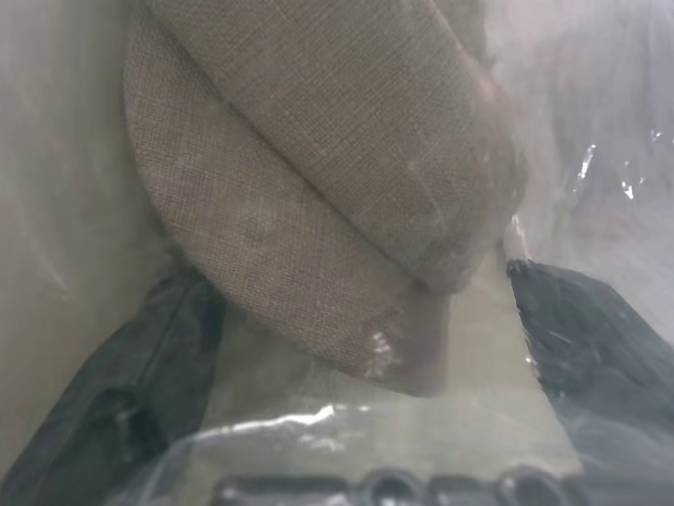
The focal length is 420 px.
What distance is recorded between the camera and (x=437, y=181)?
79mm

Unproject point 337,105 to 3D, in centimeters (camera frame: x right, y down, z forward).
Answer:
(0.0, -2.4, 6.8)

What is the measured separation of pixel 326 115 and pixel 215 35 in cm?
2.3

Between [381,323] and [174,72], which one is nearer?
[174,72]

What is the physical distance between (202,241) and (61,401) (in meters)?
0.039

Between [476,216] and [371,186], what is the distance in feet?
0.076

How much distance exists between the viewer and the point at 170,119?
67 millimetres

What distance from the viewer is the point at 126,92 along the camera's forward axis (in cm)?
7.2

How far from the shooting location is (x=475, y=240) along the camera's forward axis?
8.2cm

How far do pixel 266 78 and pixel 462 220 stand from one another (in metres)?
0.046

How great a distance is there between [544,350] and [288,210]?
0.059 meters

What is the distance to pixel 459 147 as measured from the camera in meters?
0.076

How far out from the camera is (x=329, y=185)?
7.3cm

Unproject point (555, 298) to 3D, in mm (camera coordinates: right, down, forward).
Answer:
(44, 9, 84)

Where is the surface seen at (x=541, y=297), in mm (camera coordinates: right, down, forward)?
(42, 9, 85)

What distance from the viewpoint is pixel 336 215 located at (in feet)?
0.243

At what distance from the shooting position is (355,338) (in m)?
0.091

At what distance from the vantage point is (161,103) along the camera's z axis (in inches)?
2.62

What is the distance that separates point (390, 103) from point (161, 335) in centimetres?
5.8
